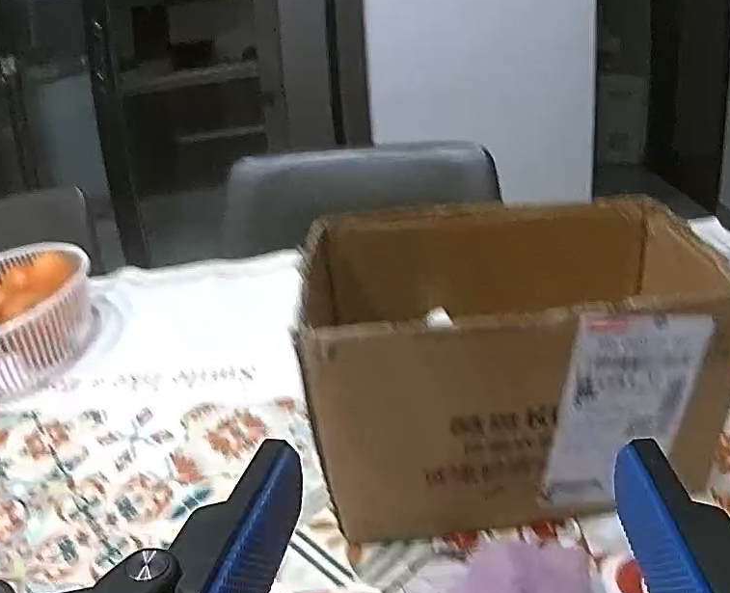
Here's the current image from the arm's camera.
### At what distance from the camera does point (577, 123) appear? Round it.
145 centimetres

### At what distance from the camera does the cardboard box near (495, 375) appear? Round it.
27 centimetres

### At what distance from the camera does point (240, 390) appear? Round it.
49 centimetres

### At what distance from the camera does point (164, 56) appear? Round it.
343 centimetres

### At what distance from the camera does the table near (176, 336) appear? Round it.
58 centimetres

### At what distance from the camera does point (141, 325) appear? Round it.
62 centimetres

